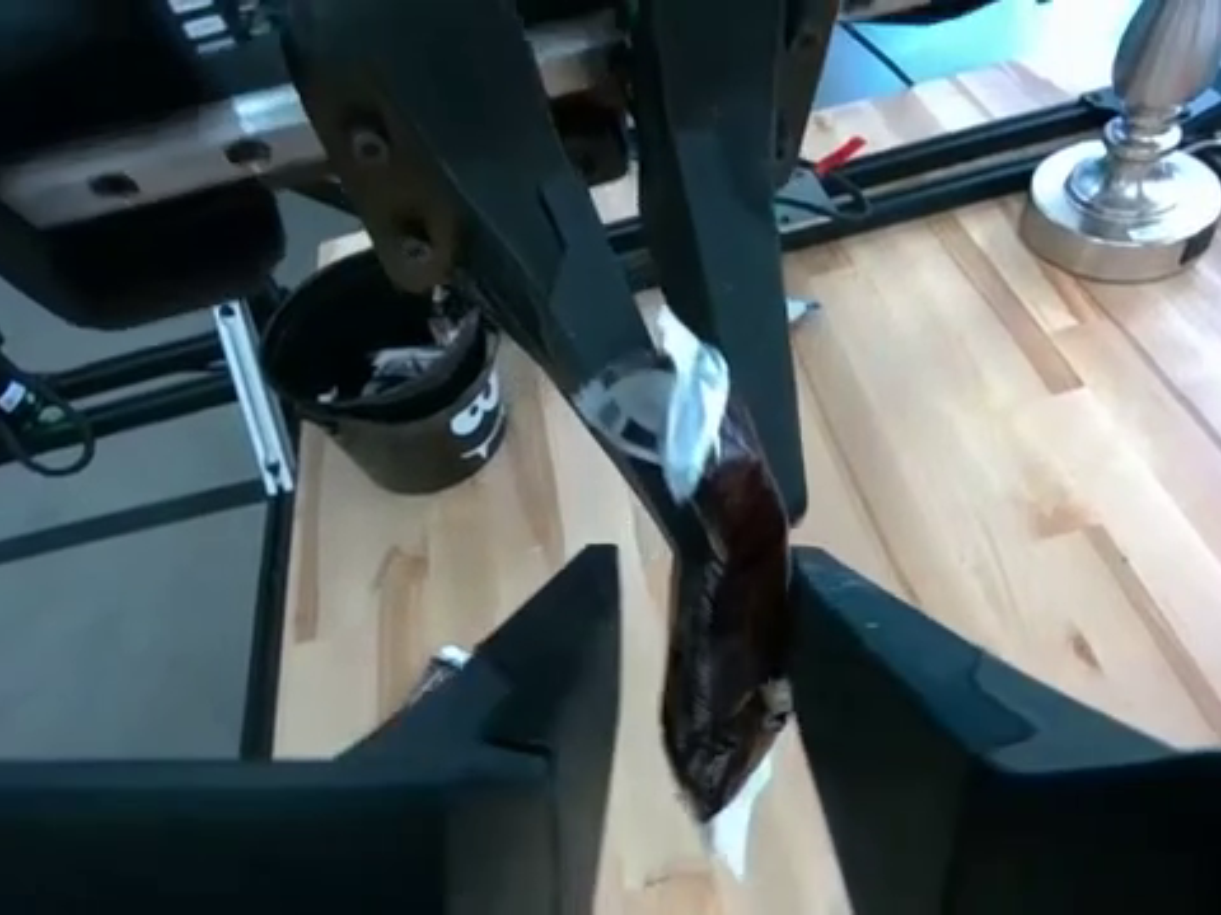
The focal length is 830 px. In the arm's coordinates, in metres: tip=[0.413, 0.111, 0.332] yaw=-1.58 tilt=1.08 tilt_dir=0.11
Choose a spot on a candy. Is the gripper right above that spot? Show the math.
Candy: pixel (721, 598)
Spot straight below the gripper: (721, 598)
Error right in the picture: about 0.001 m
Error up in the picture: about -0.008 m
Picture right, in the arm's axes = (cos(yaw), sin(yaw)) = (cos(-1.58), sin(-1.58)) = (-0.009, -1.000)
Picture up, in the arm's axes = (-sin(yaw), cos(yaw)) = (1.000, -0.009)
Move = error right * picture right + error up * picture up = 0.001 * (-0.009, -1.000) + (-0.008) * (1.000, -0.009) = (-0.008, -0.001) m
New position = tip + move = (0.413, 0.111) + (-0.008, -0.001) = (0.405, 0.110) m
Length of the move = sqrt((-0.008)^2 + (-0.001)^2) = 0.008 m
Lined up (within 0.02 m)? 0.008 < 0.02, so yes
